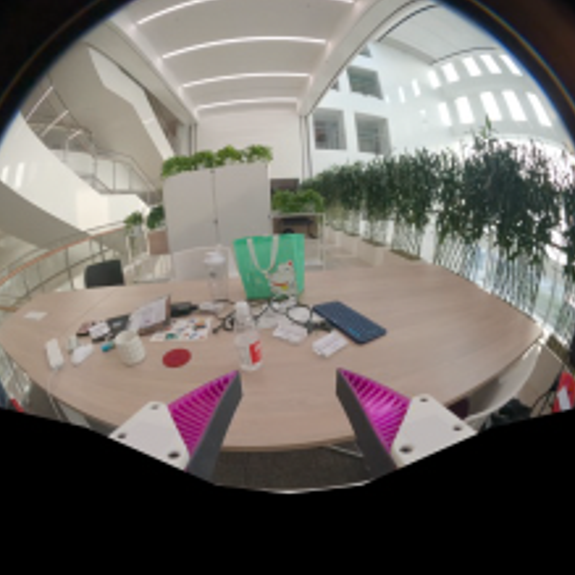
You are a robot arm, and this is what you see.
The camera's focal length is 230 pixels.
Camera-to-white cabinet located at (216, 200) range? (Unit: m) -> 2.83 m
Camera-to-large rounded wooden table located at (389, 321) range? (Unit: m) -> 0.71 m
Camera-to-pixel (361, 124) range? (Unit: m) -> 4.94 m
